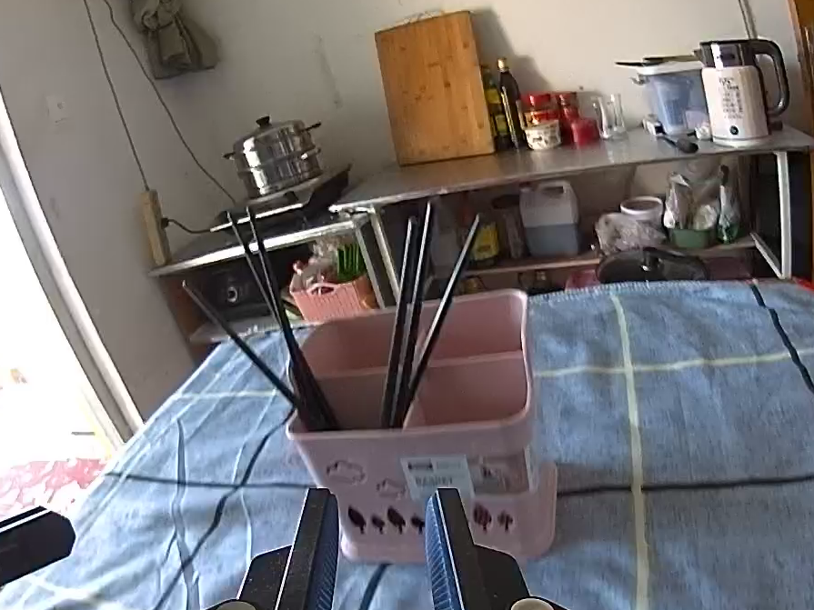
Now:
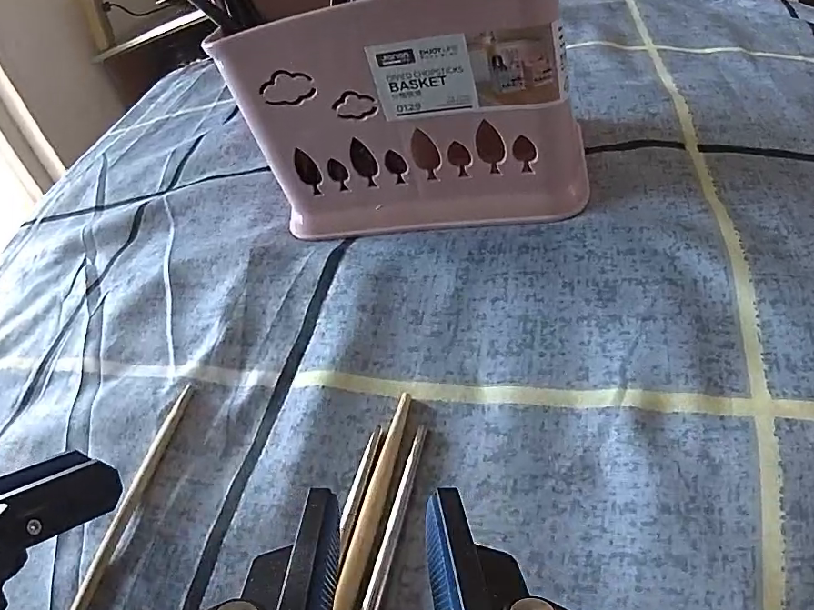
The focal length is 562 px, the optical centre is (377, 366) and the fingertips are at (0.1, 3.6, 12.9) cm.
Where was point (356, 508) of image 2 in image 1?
out of view
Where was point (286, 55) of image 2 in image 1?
[345, 453]
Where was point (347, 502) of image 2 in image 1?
out of view
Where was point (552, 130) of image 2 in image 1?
[524, 508]
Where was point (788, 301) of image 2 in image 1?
out of view
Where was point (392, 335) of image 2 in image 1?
out of view
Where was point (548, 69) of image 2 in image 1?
[521, 476]
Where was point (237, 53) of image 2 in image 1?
[312, 447]
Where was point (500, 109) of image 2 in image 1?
[489, 497]
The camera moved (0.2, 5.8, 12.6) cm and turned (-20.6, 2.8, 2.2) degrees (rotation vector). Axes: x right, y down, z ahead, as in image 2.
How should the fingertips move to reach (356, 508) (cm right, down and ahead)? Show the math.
Same point in image 1: out of view, so can't triangulate
Depth ≈ 16.8 cm
Right of the camera = (x - centre x) × depth / focal length = (356 - 377) × 16.8 / 562 = -0.6 cm
Down from the camera = (y - centre y) × depth / focal length = (508 - 366) × 16.8 / 562 = 4.2 cm
Offset = (right, down, depth) - fingertips = (-0.6, 4.2, 16.8) - (0.1, 3.6, 12.9) = (-0.7, 0.6, 3.9) cm
Between the fingers? no
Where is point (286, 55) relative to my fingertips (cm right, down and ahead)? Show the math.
Same point in image 1: (345, 453)
Lens distortion: too large to triangulate
Depth ≈ 19.6 cm
Right of the camera ≈ -3.6 cm
Down from the camera ≈ -12.3 cm
Offset = (right, down, depth) - fingertips = (-3.6, -12.3, 19.6) - (0.1, 3.6, 12.9) = (-3.7, -15.9, 6.7) cm
Between the fingers? no
